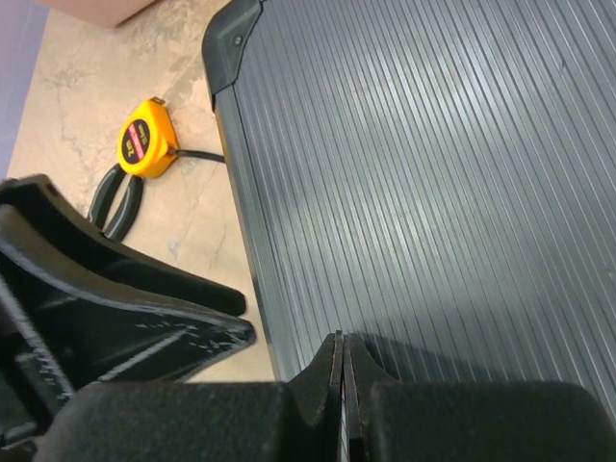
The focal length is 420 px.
What's the depth to point x=566, y=207?
=> 11.6cm
If I'm looking through this camera, how far away is the yellow tape measure at x=146, y=139?
=> 36.9cm
Does the camera see point x=298, y=282 from a shorter distance than point x=547, y=274? (Y/N)
=> N
Give me the range from the camera to point x=162, y=164.
=> 37.1cm
Figure out whether point x=297, y=359 or point x=356, y=344 is nearer the camera.
=> Point x=356, y=344
Between the yellow tape measure at x=146, y=139 and point x=298, y=282, what's the distance?
=> 26.0cm
